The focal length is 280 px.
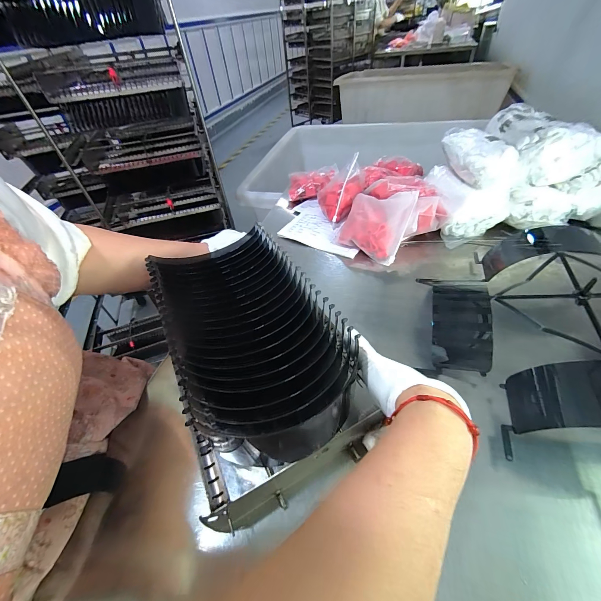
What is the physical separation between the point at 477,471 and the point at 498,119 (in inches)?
24.38

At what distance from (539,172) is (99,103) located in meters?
0.955

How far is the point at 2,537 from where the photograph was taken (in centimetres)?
16.7

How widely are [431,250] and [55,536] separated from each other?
62.9 centimetres

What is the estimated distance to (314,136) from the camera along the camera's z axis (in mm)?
1515

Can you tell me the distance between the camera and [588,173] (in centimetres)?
46.9

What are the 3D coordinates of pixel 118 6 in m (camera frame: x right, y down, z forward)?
(-0.400, -0.645, 0.616)

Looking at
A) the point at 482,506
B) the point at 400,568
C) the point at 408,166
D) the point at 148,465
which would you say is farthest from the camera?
the point at 408,166

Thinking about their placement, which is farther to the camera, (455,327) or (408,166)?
(408,166)

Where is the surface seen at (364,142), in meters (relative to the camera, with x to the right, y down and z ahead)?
(0.333, -0.826, 1.475)

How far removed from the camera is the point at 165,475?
15.01 inches

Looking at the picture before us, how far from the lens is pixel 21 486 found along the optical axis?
185 mm

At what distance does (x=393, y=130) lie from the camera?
139.2 centimetres

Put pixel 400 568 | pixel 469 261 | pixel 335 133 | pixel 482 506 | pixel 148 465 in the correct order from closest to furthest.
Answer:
pixel 400 568 → pixel 482 506 → pixel 148 465 → pixel 469 261 → pixel 335 133

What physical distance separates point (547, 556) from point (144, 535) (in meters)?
0.403

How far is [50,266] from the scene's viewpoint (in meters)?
0.268

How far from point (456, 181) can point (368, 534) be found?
0.608 m

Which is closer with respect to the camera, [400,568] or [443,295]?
[400,568]

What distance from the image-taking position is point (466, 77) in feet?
5.931

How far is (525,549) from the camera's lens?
0.789 feet

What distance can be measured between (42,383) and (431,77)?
2549 millimetres

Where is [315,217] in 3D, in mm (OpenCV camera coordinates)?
(33, -184, 623)
